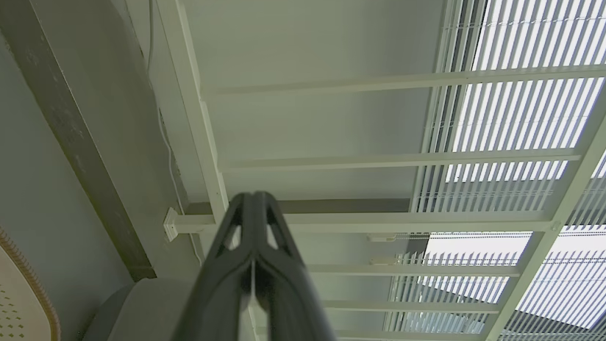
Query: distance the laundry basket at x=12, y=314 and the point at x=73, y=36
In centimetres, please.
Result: 48.1 centimetres
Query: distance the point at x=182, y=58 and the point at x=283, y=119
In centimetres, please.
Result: 45.8 centimetres
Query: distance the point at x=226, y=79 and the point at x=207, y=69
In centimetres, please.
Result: 5.9 centimetres
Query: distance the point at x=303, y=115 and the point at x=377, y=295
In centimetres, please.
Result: 72.1 centimetres
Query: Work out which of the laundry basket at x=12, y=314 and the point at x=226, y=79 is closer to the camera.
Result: The laundry basket at x=12, y=314
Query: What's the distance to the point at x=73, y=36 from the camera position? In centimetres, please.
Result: 59.9 centimetres
